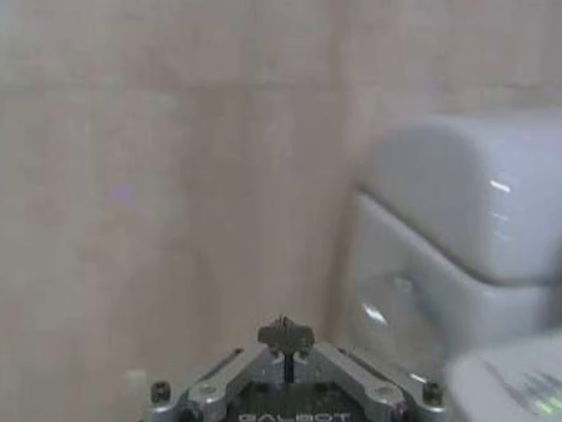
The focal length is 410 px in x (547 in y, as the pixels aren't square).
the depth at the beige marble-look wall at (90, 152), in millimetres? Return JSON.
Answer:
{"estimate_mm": 312}
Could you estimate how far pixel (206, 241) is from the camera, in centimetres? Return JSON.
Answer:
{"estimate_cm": 35.7}
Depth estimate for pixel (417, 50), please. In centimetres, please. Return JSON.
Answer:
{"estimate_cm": 38.9}
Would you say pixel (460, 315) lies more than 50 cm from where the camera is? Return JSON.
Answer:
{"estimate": false}
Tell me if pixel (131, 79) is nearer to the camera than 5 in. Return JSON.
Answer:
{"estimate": false}
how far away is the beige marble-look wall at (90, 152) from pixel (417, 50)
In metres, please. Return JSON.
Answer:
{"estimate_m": 0.301}
